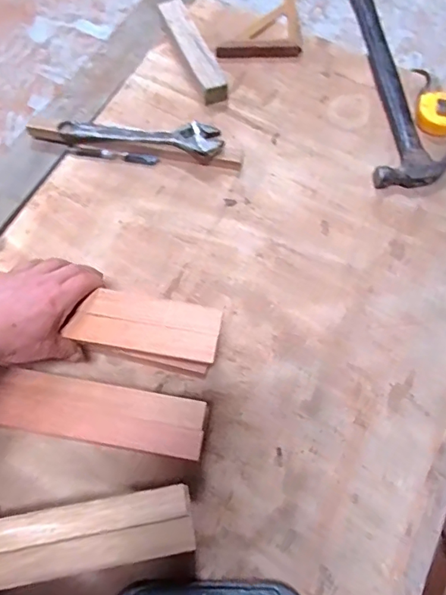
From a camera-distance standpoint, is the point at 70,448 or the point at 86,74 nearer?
the point at 70,448

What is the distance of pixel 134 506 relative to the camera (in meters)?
0.472

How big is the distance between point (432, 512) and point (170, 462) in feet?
0.983

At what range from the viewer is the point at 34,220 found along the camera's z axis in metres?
0.654

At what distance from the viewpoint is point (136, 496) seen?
0.479m

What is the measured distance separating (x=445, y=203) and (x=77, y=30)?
66.90 inches

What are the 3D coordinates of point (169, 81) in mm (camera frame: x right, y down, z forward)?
(-86, -349, 764)

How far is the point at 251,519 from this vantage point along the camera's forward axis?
0.519 m

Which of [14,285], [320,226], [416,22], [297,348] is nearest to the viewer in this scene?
[14,285]

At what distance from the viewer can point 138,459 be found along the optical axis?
0.546 m

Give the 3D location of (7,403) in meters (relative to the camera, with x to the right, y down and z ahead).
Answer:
(-0.227, 0.111, 0.500)

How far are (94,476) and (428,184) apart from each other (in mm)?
593

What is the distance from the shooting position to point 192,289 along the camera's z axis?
0.630m

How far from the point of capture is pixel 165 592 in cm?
48.8

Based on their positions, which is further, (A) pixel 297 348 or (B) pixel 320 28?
(B) pixel 320 28

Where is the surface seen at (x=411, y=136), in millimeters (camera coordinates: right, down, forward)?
(278, -238, 700)

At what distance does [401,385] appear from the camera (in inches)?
22.98

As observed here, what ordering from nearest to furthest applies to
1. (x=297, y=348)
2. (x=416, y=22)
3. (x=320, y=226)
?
1. (x=297, y=348)
2. (x=320, y=226)
3. (x=416, y=22)

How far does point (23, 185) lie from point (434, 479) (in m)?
0.670

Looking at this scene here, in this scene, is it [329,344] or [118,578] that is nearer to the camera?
[118,578]

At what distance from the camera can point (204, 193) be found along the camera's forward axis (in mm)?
684

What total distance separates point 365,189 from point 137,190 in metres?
0.330

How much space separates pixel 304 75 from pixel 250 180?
0.225 metres
